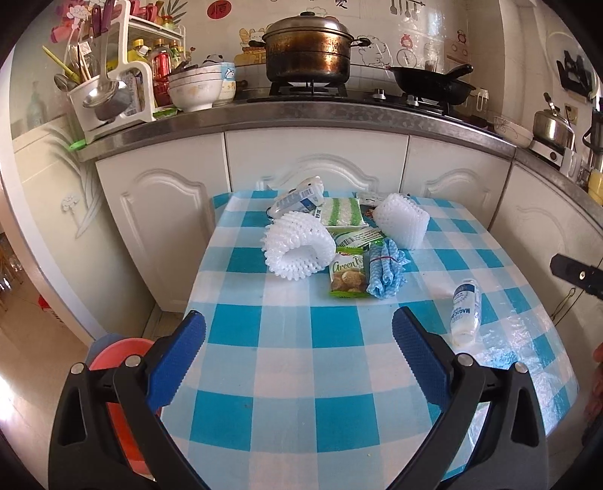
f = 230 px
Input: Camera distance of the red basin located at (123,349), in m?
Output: Around 0.279 m.
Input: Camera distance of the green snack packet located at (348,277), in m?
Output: Around 0.282 m.
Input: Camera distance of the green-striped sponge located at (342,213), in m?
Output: Around 0.352 m.
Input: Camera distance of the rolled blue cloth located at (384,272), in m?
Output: Around 0.258 m.
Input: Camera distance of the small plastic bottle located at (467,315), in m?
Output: Around 0.204 m.
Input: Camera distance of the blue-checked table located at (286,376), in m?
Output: Around 0.198 m.
